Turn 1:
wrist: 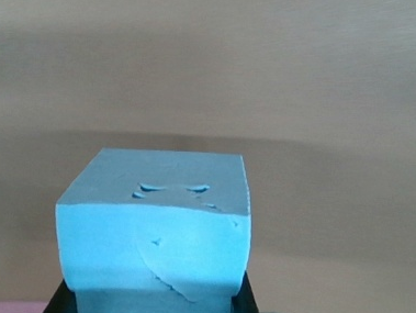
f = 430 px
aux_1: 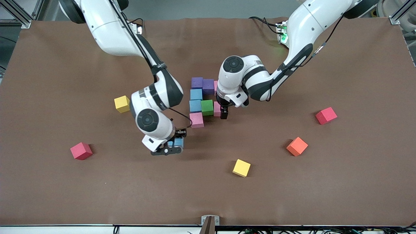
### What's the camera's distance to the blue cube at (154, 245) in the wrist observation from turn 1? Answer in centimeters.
13.0

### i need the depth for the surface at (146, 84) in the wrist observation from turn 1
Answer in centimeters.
22.7

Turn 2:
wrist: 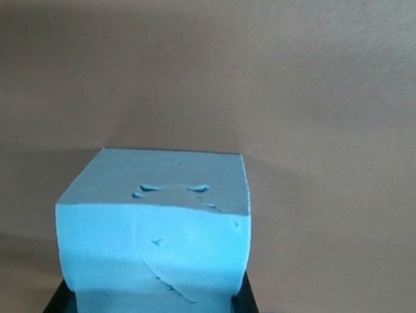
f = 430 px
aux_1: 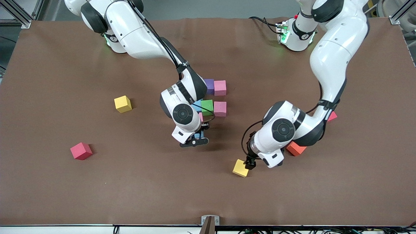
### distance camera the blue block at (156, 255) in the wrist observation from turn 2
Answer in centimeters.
13.2

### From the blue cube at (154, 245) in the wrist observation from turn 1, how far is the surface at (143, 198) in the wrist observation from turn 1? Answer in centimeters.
1.5

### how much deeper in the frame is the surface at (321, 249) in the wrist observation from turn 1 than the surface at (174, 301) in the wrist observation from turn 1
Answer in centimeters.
11.6

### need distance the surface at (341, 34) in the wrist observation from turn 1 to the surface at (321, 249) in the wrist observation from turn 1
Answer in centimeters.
12.0

